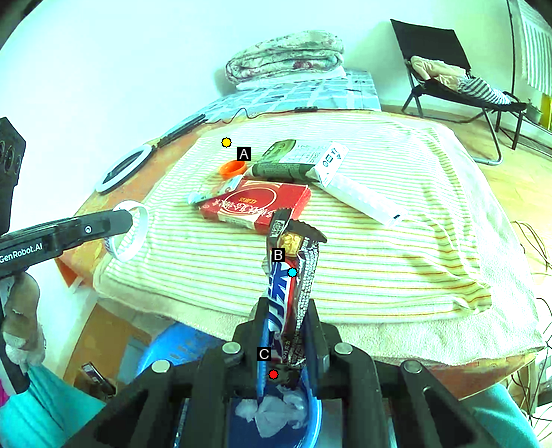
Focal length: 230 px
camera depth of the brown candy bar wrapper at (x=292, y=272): 3.8 inches
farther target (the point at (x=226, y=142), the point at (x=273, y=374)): the point at (x=226, y=142)
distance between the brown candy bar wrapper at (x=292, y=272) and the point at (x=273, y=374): 2.1 inches
